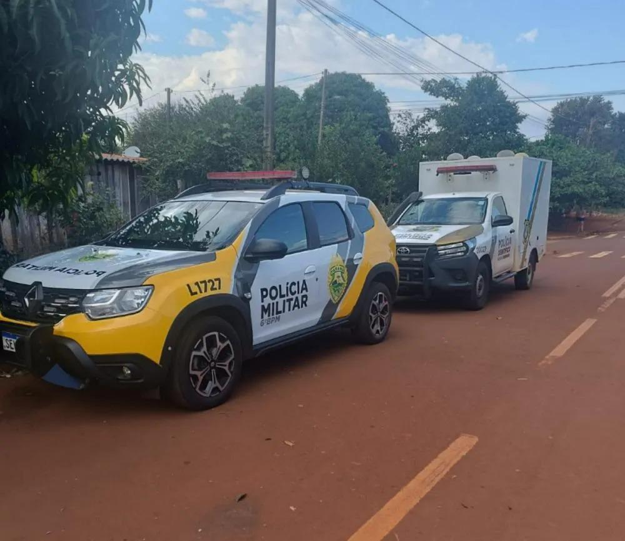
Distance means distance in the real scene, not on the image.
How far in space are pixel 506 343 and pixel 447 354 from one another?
40.4 inches

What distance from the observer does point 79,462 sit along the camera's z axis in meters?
4.02

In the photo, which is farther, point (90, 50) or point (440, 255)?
point (440, 255)

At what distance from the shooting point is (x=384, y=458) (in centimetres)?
415

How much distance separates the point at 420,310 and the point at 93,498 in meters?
6.97

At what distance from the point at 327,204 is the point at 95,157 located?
283cm

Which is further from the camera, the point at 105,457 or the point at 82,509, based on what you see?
the point at 105,457

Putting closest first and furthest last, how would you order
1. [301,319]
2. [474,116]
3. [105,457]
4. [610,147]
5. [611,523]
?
1. [611,523]
2. [105,457]
3. [301,319]
4. [474,116]
5. [610,147]

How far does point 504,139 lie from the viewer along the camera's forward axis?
28469mm

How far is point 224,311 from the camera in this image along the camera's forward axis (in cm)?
507

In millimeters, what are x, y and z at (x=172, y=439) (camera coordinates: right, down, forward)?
(-1002, 1205, 4406)

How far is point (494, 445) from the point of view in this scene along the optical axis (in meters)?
4.38

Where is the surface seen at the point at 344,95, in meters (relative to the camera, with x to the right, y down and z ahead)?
(2.35, -12.80, 45.12)

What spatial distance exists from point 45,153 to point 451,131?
23.2 metres

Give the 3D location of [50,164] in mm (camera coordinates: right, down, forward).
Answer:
(-2695, -1086, 6340)

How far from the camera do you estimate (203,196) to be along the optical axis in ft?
20.6

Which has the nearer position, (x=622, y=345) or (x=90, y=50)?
(x=90, y=50)

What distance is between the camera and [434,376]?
6.07 m

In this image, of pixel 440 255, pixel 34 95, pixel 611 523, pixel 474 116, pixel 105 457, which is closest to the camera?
pixel 611 523

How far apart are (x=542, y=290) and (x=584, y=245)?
15311 mm

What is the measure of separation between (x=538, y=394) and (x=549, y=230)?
1291 inches

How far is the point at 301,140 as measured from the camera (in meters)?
15.5

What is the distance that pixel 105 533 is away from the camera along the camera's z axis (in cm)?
321
